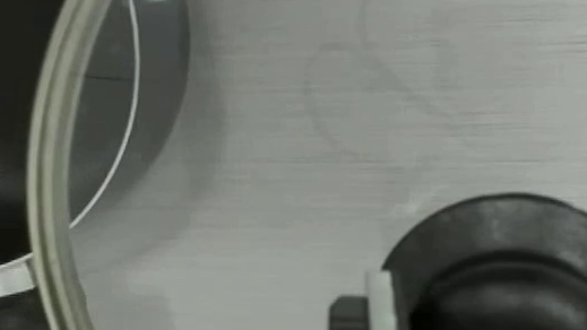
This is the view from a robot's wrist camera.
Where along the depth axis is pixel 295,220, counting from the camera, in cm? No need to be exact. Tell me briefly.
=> From the viewpoint of this photo, pixel 295,220 is 51 centimeters away.
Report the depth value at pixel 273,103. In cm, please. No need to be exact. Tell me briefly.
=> The distance from the camera to pixel 273,103 is 50 centimeters.
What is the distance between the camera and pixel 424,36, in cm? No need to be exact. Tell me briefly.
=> Pixel 424,36 has a depth from the camera of 47 centimeters.
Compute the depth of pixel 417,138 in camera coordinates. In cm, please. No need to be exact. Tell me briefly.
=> The camera sees pixel 417,138 at a depth of 48 centimeters.
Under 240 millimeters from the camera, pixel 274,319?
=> no
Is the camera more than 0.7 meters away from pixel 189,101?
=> no
